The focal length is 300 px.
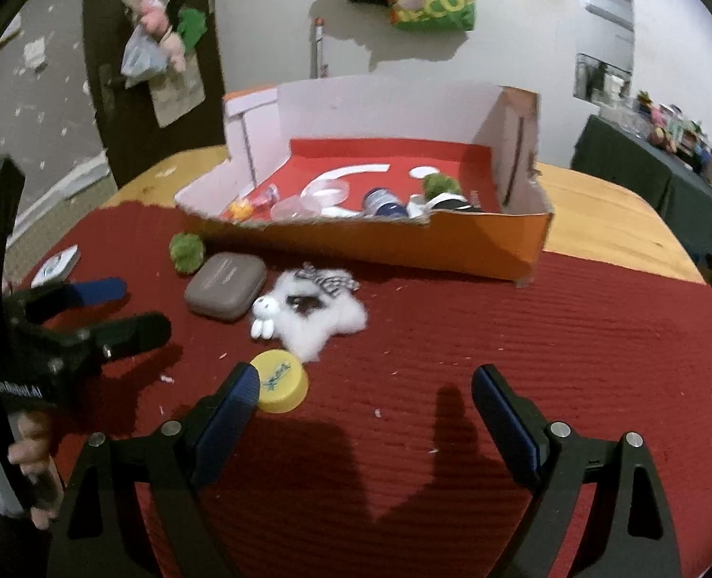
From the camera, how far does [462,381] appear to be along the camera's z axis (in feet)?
0.431

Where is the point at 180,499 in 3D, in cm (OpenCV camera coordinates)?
(-3.8, 4.5, 4.3)

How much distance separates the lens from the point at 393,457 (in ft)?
0.357

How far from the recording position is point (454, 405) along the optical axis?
4.85 inches

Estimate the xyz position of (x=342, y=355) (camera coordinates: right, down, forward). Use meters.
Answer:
(-0.007, 0.034, 0.148)

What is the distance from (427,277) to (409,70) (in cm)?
125.3

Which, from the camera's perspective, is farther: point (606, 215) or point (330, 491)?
point (606, 215)

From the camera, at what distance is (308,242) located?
18.4 centimetres

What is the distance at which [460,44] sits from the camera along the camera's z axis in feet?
2.760

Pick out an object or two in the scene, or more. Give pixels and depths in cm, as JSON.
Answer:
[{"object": "cardboard box", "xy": [462, 245], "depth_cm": 15.6}]

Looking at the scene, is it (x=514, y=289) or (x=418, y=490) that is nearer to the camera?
(x=418, y=490)

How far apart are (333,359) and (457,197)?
0.149m

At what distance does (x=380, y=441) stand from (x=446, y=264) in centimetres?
11.2

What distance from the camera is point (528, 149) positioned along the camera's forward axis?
18.3 centimetres

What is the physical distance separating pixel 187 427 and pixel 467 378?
0.121 meters

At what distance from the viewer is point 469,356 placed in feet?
0.463

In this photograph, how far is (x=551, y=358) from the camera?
133mm

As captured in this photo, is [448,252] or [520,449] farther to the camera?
[448,252]
